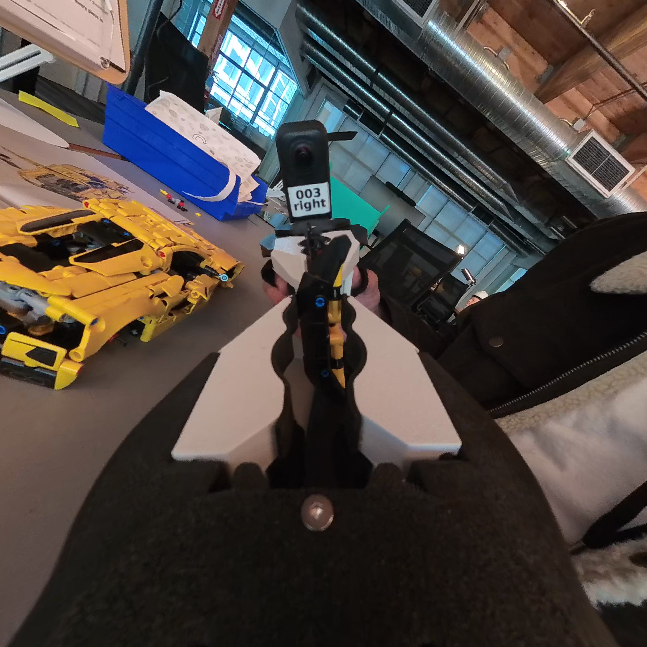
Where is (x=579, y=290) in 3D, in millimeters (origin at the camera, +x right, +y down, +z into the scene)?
(261, -34, 277)

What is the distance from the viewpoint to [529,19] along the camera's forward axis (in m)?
2.805

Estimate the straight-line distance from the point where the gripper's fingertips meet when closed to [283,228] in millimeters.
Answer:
132

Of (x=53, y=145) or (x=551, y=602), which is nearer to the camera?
(x=551, y=602)

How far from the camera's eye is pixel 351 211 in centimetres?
144.2

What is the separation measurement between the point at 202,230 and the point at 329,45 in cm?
610.3

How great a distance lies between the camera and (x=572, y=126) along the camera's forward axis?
10.412 ft

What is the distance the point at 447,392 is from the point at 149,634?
0.251 feet

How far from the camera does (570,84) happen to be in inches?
106.82

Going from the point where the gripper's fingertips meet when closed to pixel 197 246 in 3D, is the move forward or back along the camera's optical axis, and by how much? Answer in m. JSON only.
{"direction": "forward", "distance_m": 0.110}

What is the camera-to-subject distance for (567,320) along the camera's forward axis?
0.879 ft

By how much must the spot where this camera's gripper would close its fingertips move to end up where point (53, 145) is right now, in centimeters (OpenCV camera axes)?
(-38.3, -23.8, 23.3)

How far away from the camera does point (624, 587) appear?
160mm

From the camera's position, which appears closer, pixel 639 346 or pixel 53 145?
pixel 639 346

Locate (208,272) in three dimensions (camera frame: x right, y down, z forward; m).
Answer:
(-0.120, -0.054, 0.283)

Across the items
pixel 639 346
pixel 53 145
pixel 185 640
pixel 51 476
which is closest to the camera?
pixel 185 640

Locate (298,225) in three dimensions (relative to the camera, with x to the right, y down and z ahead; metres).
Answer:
(-0.024, -0.094, 0.259)

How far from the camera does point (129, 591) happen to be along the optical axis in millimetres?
41

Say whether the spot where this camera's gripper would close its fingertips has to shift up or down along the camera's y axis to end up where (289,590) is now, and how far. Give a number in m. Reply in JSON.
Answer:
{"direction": "down", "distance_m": 0.055}

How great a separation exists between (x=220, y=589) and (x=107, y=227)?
0.238 metres

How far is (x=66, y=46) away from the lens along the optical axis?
1.070ft

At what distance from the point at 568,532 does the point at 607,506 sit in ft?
0.115

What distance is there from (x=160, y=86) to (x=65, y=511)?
157.9 cm

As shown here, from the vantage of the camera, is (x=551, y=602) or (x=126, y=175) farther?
(x=126, y=175)

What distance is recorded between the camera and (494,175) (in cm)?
470.5

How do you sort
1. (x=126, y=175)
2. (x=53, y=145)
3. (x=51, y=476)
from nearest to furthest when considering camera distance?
(x=51, y=476) < (x=53, y=145) < (x=126, y=175)

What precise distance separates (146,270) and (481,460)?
0.233m
